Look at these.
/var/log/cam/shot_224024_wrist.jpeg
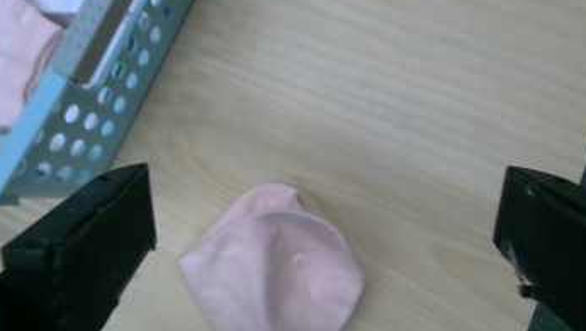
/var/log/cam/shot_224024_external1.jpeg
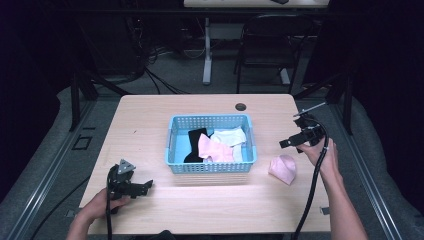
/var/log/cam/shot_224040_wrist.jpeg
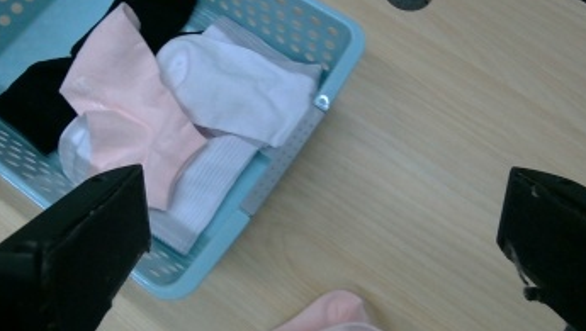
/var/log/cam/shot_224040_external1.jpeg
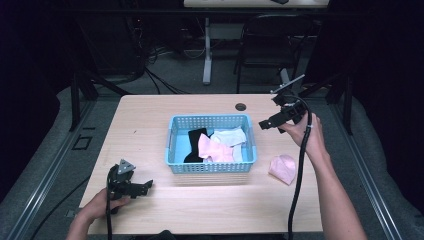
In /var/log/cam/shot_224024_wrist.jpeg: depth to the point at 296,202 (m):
0.207
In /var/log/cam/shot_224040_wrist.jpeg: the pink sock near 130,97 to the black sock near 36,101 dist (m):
0.086
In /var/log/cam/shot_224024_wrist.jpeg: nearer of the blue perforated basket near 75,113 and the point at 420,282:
blue perforated basket near 75,113
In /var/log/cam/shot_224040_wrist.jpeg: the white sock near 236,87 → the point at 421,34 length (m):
0.181
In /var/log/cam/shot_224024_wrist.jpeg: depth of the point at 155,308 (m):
0.210
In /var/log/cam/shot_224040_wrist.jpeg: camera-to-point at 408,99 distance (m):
0.323
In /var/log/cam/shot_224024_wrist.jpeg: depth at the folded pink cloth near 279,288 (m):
0.205
